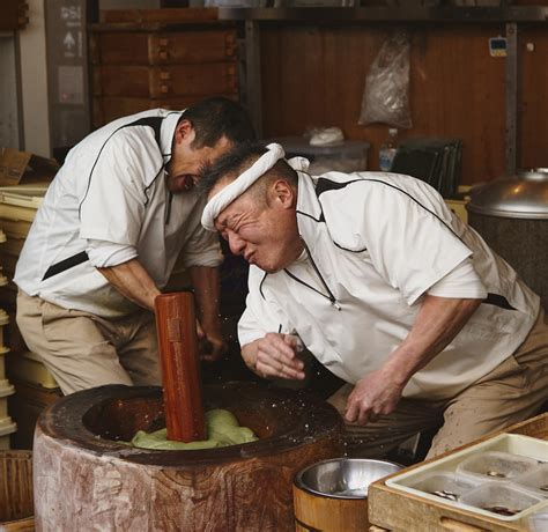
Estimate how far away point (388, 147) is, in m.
7.148
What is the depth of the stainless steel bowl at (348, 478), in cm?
315.2
